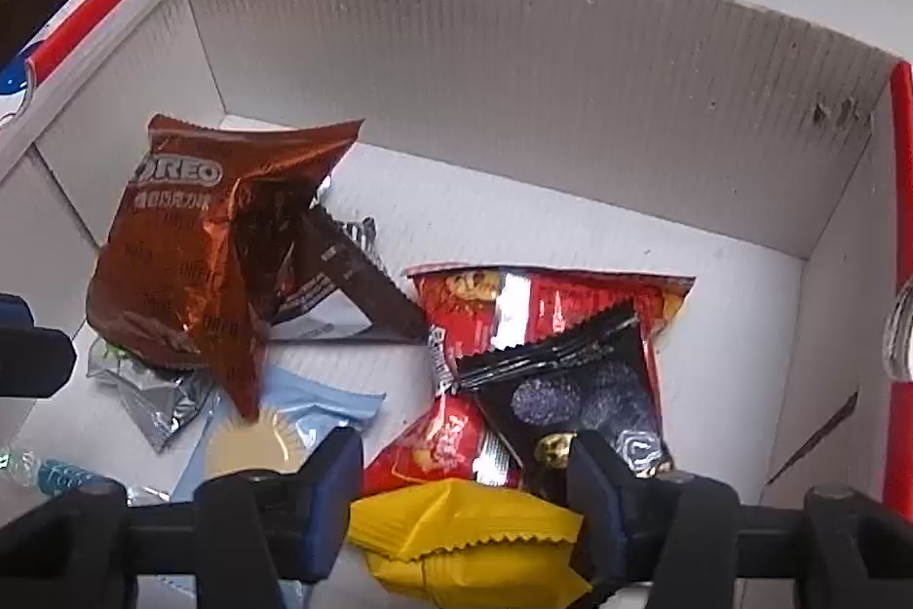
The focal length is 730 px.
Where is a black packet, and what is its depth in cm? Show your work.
Pixel: (578, 379)
Edges: (500, 435), (651, 385)
Size in the image = sqrt((651 - 500)**2 + (435 - 385)**2) = 159 px
Actual size ~ 4.3 cm
Distance from the camera = focal length * actual size / size in the image = 730 * 4.3 / 159 = 19.7 cm
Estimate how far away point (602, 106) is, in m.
0.255
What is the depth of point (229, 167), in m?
0.212
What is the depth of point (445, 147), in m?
0.301
